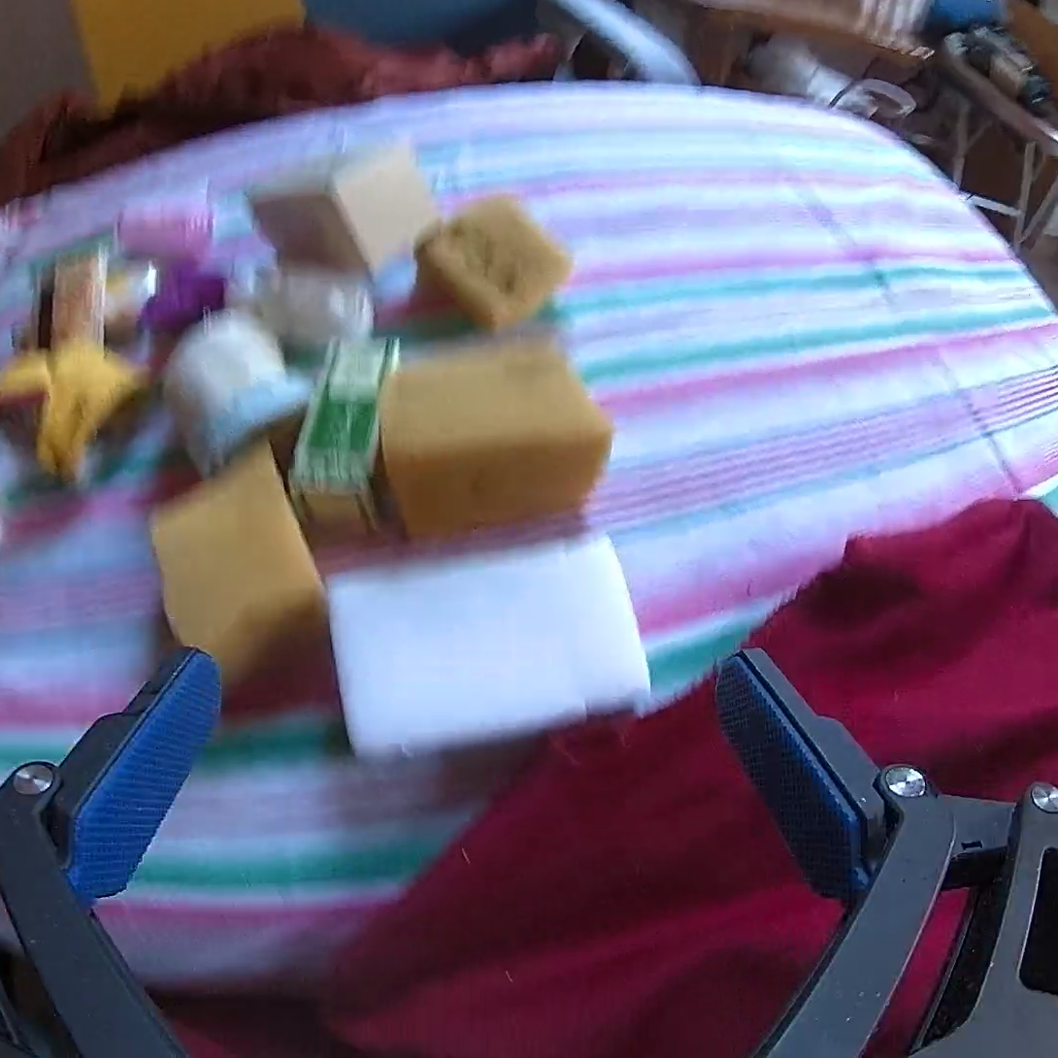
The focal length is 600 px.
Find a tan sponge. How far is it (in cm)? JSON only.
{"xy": [499, 433], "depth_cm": 19.8}
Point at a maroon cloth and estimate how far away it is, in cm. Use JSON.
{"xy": [305, 65], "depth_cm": 47.8}
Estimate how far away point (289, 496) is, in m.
0.21
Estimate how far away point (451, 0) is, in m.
0.72
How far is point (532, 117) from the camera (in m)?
0.41
